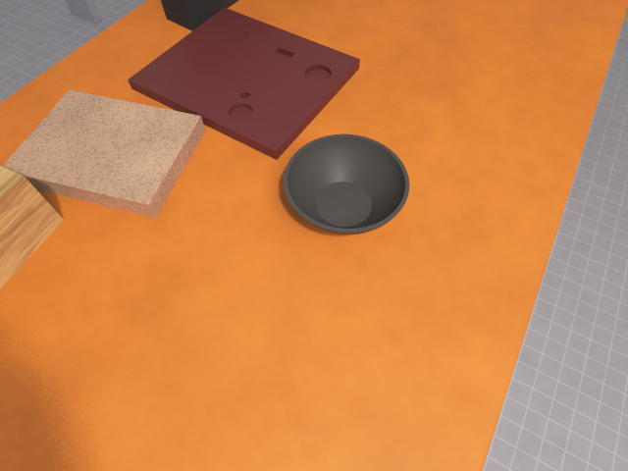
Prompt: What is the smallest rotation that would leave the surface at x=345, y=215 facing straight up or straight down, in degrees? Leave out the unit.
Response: 0

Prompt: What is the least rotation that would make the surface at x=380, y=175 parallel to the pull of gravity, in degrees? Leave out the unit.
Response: 38

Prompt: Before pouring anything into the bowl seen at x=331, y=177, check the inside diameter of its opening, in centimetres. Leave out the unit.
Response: 10

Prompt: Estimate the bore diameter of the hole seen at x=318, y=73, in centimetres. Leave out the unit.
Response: 3

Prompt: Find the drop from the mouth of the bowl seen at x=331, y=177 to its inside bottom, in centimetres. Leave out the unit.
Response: 3

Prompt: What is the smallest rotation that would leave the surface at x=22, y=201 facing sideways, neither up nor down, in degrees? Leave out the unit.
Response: 0

